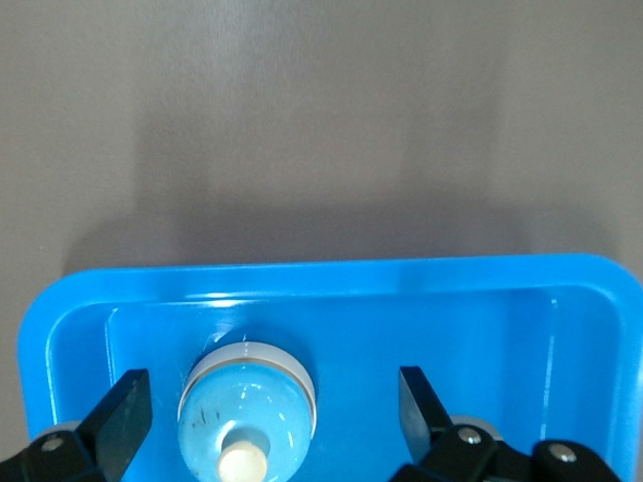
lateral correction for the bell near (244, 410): left 1.2 centimetres
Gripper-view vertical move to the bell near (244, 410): down
